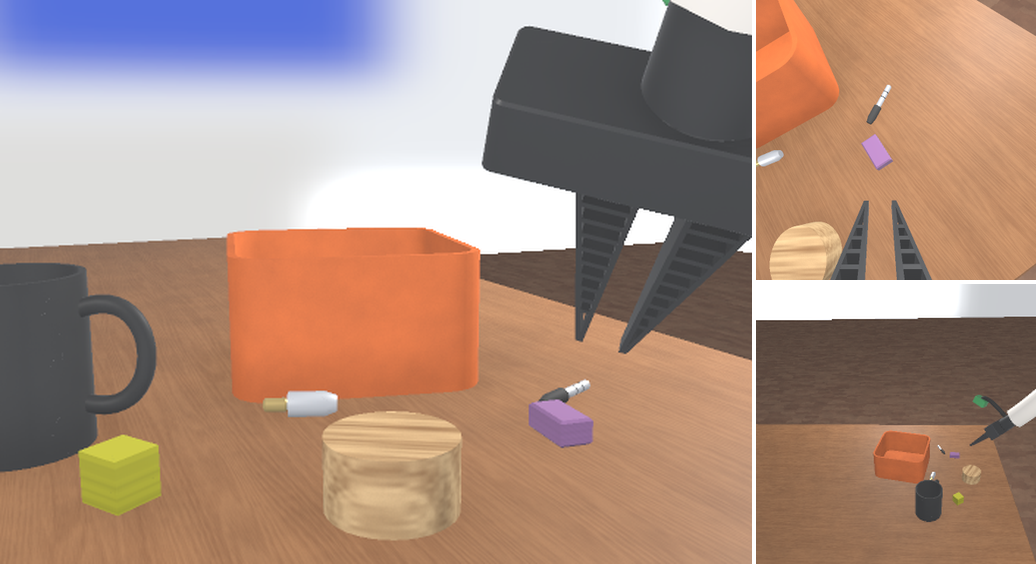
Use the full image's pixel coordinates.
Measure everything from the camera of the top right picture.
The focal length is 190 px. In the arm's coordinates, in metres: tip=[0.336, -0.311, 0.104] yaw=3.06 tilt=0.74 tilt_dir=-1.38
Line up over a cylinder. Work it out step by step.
Cylinder: at (806, 253)
Spot straight below the gripper: (894, 201)
Gap right in the picture ≈ -0.078 m
Gap up in the picture ≈ -0.044 m
Picture right, in the arm's axes = (cos(yaw), sin(yaw)) = (cos(3.06), sin(3.06)) = (-0.997, 0.082)
Picture up, in the arm's axes = (-sin(yaw), cos(yaw)) = (-0.082, -0.997)
Move = gap right × picture right + gap up × picture up = -0.078 × (-0.997, 0.082) + (-0.044) × (-0.082, -0.997) = (0.081, 0.037) m
New position = tip + move = (0.336, -0.311) + (0.081, 0.037) = (0.417, -0.274) m
Length of the move = √(0.081² + 0.037²) = 0.089 m
Lined up already (within 0.02 m)? 0.089 ≥ 0.02, so no
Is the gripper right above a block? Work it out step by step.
Block: at (877, 152)
Spot straight below the gripper: (894, 201)
Gap right in the picture ≈ -0.015 m
Gap up in the picture ≈ 0.050 m
Picture right, in the arm's axes = (cos(yaw), sin(yaw)) = (cos(3.06), sin(3.06)) = (-0.997, 0.082)
Picture up, in the arm's axes = (-sin(yaw), cos(yaw)) = (-0.082, -0.997)
Move = gap right × picture right + gap up × picture up = -0.015 × (-0.997, 0.082) + 0.050 × (-0.082, -0.997) = (0.011, -0.051) m
New position = tip + move = (0.336, -0.311) + (0.011, -0.051) = (0.347, -0.362) m
Length of the move = √(0.011² + (-0.051)²) = 0.052 m
Lined up (within 0.02 m)? 0.052 ≥ 0.02, so no
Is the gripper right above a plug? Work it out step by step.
Plug: at (878, 106)
Spot straight below the gripper: (894, 201)
Gap right in the picture ≈ -0.015 m
Gap up in the picture ≈ 0.106 m
Picture right, in the arm's axes = (cos(yaw), sin(yaw)) = (cos(3.06), sin(3.06)) = (-0.997, 0.082)
Picture up, in the arm's axes = (-sin(yaw), cos(yaw)) = (-0.082, -0.997)
Move = gap right × picture right + gap up × picture up = -0.015 × (-0.997, 0.082) + 0.106 × (-0.082, -0.997) = (0.006, -0.107) m
New position = tip + move = (0.336, -0.311) + (0.006, -0.107) = (0.342, -0.418) m
Length of the move = √(0.006² + (-0.107)²) = 0.107 m
Lined up (within 0.02 m)? 0.107 ≥ 0.02, so no
